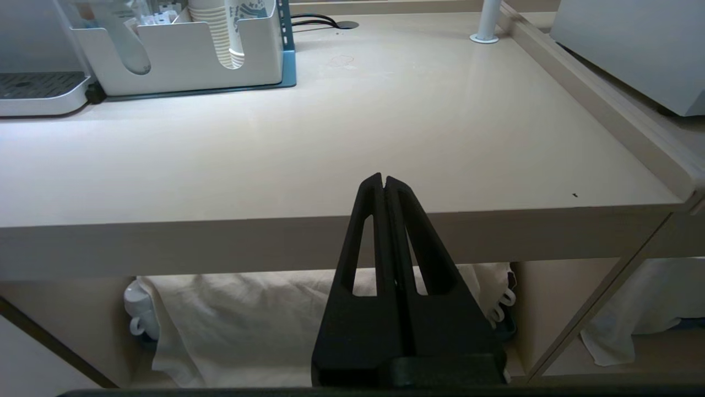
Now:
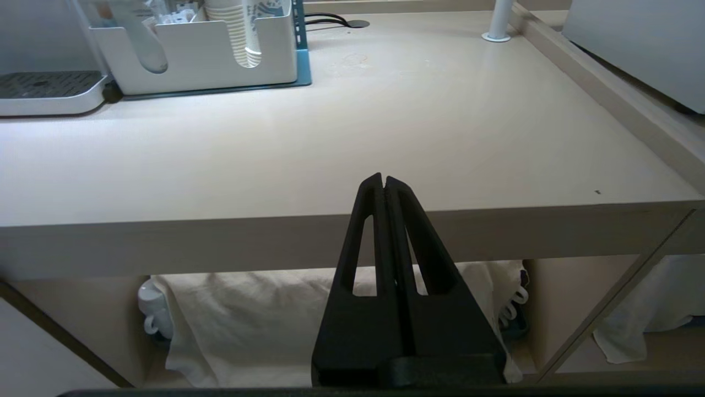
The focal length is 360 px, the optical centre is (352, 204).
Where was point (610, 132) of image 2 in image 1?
[592, 134]
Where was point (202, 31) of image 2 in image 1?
[184, 32]
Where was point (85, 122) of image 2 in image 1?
[67, 123]
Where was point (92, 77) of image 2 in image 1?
[75, 78]
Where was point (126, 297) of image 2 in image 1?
[112, 298]
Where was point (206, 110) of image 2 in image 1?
[188, 111]
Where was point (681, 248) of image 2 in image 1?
[661, 251]
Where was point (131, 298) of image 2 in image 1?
[116, 299]
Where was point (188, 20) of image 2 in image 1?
[170, 21]
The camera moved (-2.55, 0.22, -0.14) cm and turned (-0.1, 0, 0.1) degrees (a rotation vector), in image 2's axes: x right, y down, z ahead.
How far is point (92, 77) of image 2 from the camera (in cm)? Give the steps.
In image 1: (75, 78)
Lens distortion: small
Corrected for the turn = (75, 78) rotated by (0.1, 0, -0.1) degrees = (75, 78)
Disparity in x = 75 - 92 = -17 px
Pixels from centre = 75 - 352 = -277 px
Depth = (focal length · move right - pixels from centre · move ahead) / disparity = (360 · (-2.55) - (-277) · (-0.14)) / (-17) = (-918 - 38.78) / (-17) = -956.78 / (-17) = 56.3 cm
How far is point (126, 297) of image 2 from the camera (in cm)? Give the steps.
In image 1: (112, 298)
Lens distortion: small
Corrected for the turn = (112, 298) rotated by (0.1, 0, -0.1) degrees = (112, 298)
Disparity in x = 112 - 126 = -14 px
Pixels from centre = 112 - 352 = -240 px
Depth = (focal length · move right - pixels from centre · move ahead) / disparity = (360 · (-2.55) - (-240) · (-0.14)) / (-14) = (-918 - 33.6) / (-14) = -951.6 / (-14) = 68.0 cm
